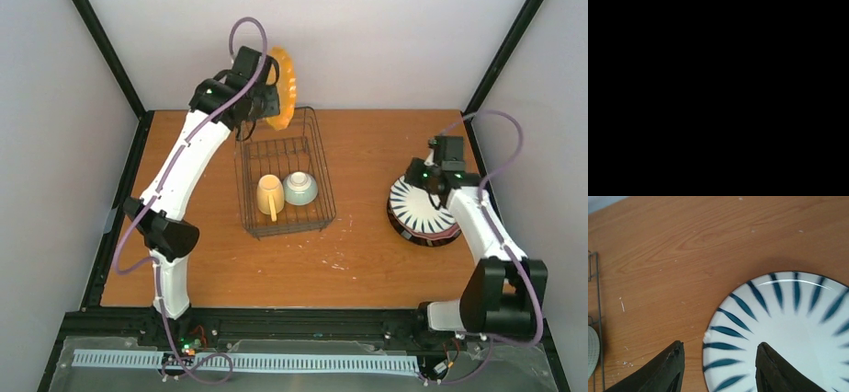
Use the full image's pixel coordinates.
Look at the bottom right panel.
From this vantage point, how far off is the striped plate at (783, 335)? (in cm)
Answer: 18.7
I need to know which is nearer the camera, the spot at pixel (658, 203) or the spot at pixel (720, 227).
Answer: spot at pixel (720, 227)
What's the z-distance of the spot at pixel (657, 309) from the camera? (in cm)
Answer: 29.3
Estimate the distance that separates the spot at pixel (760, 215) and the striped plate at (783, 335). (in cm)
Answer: 21.2
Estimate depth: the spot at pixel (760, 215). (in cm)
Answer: 28.4
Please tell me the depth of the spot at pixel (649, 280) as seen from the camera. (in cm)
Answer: 31.3
